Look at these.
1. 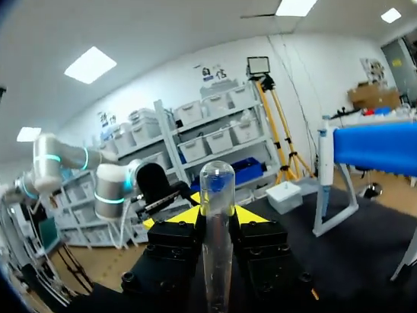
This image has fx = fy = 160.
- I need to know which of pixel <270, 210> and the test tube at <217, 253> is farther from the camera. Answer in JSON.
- {"answer": "pixel <270, 210>"}
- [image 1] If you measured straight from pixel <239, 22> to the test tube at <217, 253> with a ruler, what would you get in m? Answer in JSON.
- {"answer_m": 2.60}
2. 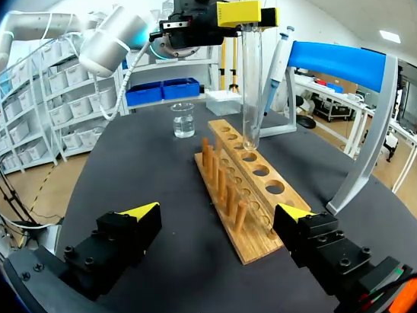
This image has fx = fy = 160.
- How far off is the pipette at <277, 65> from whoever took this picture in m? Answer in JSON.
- {"answer_m": 0.29}
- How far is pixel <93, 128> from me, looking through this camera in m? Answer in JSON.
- {"answer_m": 1.64}
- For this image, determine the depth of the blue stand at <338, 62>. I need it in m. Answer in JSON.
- {"answer_m": 0.17}
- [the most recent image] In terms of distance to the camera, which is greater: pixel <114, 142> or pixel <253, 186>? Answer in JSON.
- {"answer": "pixel <114, 142>"}
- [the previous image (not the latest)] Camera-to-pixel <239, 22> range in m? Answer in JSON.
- {"answer_m": 1.70}
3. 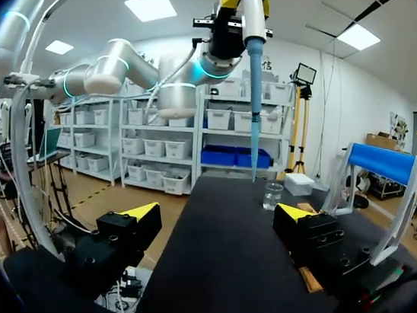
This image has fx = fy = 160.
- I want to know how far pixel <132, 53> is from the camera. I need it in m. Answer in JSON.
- {"answer_m": 0.42}
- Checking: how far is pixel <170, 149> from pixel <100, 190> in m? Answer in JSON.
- {"answer_m": 1.32}
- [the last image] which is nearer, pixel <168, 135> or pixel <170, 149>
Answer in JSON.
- {"answer": "pixel <170, 149>"}
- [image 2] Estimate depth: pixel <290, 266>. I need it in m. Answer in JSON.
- {"answer_m": 0.15}
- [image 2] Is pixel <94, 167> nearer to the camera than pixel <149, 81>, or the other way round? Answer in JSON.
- {"answer": "pixel <94, 167>"}
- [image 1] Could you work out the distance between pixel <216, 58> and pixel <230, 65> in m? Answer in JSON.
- {"answer_m": 0.27}
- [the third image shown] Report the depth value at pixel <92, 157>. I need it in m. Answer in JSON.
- {"answer_m": 2.47}
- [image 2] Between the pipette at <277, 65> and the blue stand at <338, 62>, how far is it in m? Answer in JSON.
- {"answer_m": 0.14}
